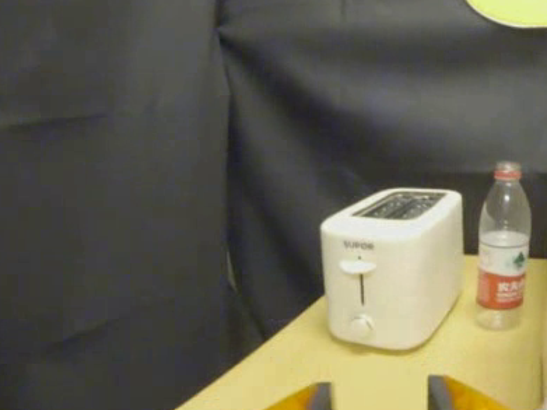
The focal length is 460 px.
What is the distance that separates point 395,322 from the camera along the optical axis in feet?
1.613

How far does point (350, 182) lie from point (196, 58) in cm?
42.1

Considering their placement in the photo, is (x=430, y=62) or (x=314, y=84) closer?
(x=430, y=62)

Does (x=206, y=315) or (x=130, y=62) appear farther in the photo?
(x=206, y=315)

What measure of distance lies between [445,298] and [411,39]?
52.5cm

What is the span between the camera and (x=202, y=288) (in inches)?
35.14

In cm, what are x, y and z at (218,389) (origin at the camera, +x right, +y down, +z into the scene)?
(-7.4, 24.3, 48.3)

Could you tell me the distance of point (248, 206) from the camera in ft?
3.211

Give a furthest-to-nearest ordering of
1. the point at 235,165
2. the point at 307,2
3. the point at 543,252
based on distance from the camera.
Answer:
the point at 235,165
the point at 307,2
the point at 543,252

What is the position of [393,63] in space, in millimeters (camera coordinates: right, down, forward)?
(215, -297, 765)

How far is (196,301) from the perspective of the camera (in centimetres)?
88.3

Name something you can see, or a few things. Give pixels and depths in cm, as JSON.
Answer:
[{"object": "white two-slot toaster", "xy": [391, 269], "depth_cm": 47.8}, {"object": "red label", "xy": [500, 288], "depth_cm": 50.1}]

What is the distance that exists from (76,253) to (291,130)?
0.497m

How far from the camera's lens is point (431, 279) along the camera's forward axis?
51.1cm

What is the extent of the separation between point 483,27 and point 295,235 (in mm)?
596

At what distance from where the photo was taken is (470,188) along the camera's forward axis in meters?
0.732

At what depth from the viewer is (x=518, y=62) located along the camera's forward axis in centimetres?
66.0

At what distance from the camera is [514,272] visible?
49.2 cm
